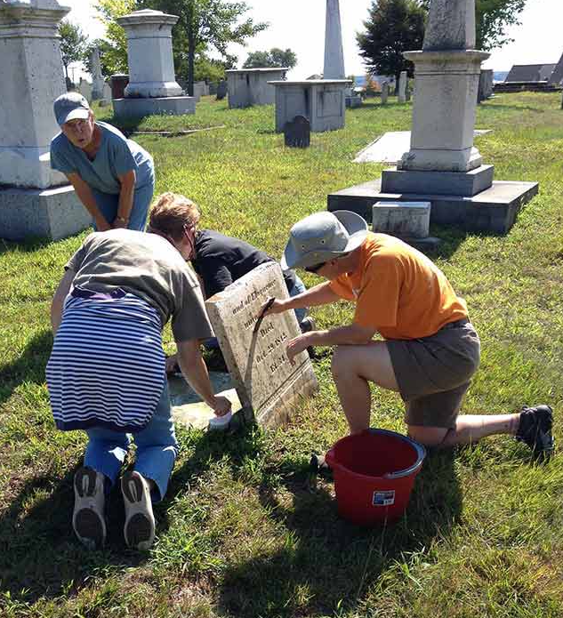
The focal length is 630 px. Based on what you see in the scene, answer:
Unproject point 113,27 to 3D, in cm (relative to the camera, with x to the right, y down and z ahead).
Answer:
(-916, -1537, 3410)

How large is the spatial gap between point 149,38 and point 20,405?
48.9 ft

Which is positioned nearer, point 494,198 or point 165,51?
point 494,198

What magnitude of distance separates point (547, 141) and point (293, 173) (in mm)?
6418

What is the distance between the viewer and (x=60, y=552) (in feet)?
8.01

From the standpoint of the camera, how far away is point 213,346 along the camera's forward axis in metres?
4.22

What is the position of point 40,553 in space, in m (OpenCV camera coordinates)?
(-0.94, 0.95, 2.44)

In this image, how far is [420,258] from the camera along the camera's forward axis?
105 inches

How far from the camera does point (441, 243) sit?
6.43 meters

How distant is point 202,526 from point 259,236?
14.4 ft

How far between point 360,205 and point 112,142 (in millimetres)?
3860

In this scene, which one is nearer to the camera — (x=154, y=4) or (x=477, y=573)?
(x=477, y=573)

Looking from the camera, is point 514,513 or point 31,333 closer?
point 514,513

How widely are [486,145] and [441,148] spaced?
5950 mm

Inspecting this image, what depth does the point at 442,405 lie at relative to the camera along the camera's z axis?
288 centimetres

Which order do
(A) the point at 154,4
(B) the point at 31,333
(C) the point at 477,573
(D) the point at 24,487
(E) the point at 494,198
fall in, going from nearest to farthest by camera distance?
(C) the point at 477,573 < (D) the point at 24,487 < (B) the point at 31,333 < (E) the point at 494,198 < (A) the point at 154,4

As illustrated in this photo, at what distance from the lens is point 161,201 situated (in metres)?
2.92

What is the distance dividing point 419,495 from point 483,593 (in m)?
0.53

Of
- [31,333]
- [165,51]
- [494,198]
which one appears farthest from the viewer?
[165,51]

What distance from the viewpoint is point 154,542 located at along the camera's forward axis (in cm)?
249

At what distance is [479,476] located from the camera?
2.85m

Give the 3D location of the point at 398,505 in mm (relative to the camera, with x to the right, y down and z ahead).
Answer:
(467, 788, 2513)

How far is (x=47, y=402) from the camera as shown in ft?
11.8
